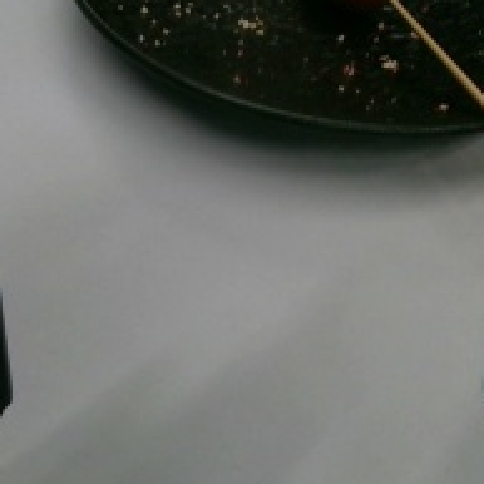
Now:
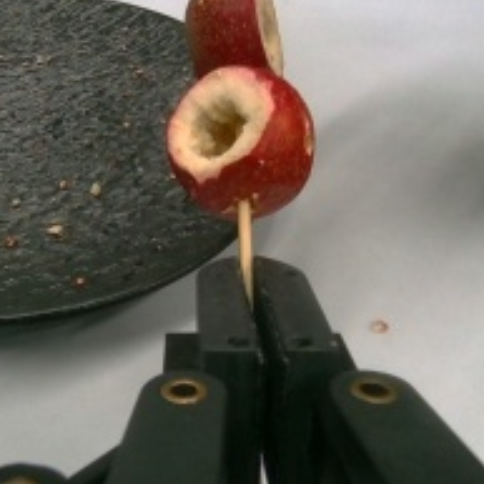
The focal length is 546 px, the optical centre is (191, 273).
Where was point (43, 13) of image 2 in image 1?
out of view
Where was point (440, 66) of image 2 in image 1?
out of view
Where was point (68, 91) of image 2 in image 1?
out of view
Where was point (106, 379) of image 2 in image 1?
[449, 206]
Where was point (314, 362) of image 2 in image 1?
on the gripper
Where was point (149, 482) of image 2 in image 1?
on the gripper
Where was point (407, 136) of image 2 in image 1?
out of view
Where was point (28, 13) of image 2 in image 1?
out of view
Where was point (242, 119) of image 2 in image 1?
out of view
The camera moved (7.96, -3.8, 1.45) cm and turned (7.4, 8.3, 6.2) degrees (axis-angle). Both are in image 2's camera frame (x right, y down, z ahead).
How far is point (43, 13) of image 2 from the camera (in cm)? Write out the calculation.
Match in image 1: out of view, so can't triangulate
Depth ≈ 27.3 cm
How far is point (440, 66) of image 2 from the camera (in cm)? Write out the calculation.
Match in image 1: out of view, so can't triangulate
Depth ≈ 31.5 cm
